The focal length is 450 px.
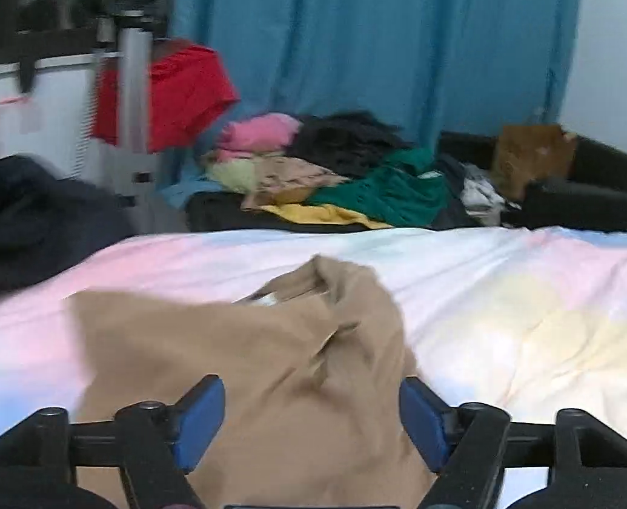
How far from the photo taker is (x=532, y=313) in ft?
1.49

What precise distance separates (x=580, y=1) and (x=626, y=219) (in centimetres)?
116.8

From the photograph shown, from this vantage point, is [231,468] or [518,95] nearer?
[231,468]

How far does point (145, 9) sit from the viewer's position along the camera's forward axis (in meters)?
0.90

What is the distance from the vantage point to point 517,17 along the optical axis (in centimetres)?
155.1

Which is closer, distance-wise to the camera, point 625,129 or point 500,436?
point 500,436

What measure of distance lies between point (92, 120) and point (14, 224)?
0.72 m

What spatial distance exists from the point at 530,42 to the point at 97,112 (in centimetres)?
166.7

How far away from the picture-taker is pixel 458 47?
154.6 centimetres

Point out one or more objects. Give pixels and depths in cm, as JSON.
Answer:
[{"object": "black couch", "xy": [588, 188], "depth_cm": 114.6}, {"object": "red garment", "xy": [164, 97], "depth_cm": 105.1}, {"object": "pastel bedsheet", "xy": [582, 339], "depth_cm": 44.1}, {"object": "tan garment", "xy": [273, 376], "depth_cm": 27.8}]

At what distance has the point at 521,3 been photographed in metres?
1.53

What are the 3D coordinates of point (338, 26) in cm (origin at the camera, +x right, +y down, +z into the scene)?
(8.5, -76.5, 139.5)

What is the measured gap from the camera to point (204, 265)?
0.48 meters

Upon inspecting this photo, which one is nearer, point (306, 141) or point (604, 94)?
point (306, 141)

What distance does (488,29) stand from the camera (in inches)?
60.90

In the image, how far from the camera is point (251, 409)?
0.26 m

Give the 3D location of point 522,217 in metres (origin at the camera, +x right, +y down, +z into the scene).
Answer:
(0.595, -0.110, 1.205)

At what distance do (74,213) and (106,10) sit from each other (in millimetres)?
514
